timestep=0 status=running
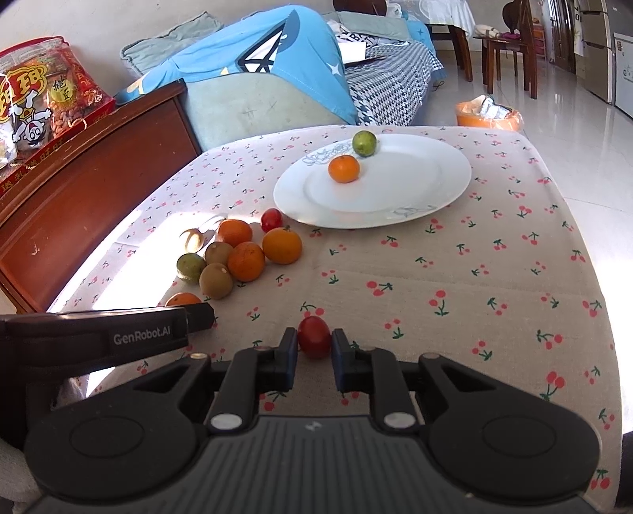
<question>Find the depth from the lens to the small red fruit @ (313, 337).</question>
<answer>Around 13.8 centimeters.</answer>
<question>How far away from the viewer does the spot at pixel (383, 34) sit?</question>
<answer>128.7 centimeters from the camera.</answer>
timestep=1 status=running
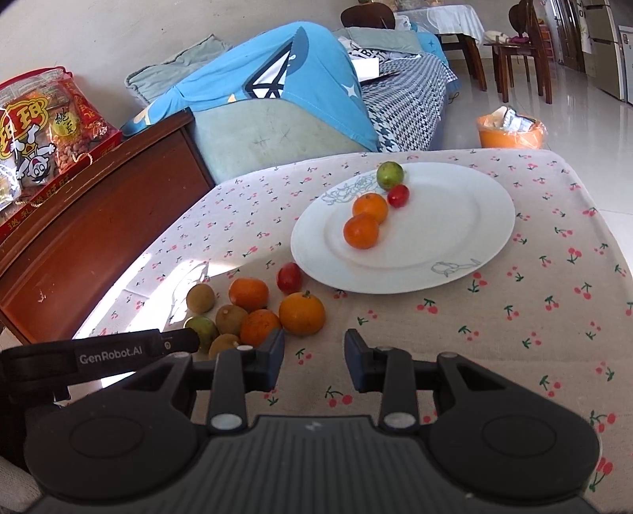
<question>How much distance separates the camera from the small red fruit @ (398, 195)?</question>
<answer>Estimated at 26.3 centimeters.</answer>
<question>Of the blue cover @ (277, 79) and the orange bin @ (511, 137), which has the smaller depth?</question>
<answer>The blue cover is nearer the lens.</answer>
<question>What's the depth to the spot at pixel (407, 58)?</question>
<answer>126.9 centimeters or so.</answer>
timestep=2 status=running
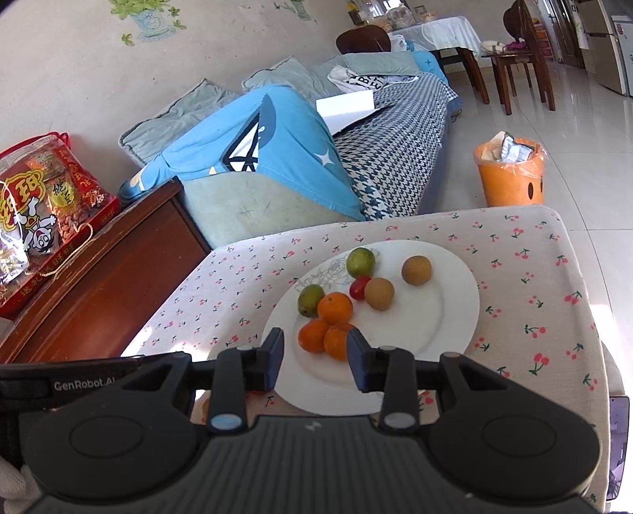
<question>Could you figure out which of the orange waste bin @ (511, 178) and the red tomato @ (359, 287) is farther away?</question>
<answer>The orange waste bin is the more distant one.</answer>
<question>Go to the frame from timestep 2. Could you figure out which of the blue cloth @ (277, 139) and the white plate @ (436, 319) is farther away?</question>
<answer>That's the blue cloth.</answer>
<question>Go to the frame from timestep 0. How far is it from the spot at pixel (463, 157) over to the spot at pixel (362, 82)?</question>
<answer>My estimate is 40.5 centimeters.</answer>
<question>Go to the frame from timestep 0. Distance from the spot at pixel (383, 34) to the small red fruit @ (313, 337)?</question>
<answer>Around 185.4 centimeters.</answer>
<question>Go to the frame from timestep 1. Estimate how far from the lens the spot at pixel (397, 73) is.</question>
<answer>84.2 centimeters from the camera.</answer>
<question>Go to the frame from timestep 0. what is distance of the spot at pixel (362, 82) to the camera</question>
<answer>Close to 54.1 centimeters.</answer>
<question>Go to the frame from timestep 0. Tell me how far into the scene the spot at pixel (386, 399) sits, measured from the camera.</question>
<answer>Around 6.6 centimeters.</answer>
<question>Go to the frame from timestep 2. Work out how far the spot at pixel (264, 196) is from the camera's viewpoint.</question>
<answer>Somewhere near 43.6 centimeters.</answer>
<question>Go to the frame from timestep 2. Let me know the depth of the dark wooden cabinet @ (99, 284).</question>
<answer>38.4 centimeters.</answer>
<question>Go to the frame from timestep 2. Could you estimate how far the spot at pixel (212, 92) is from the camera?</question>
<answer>The depth is 91.2 centimeters.</answer>
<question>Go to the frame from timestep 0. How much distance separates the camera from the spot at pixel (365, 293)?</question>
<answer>The spot at pixel (365, 293) sits about 19.1 centimeters away.</answer>
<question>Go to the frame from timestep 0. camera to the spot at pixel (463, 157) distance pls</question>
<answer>I'd say 25.9 centimeters.</answer>
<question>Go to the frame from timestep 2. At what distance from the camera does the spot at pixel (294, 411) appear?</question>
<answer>It's roughly 21.7 centimeters from the lens.</answer>
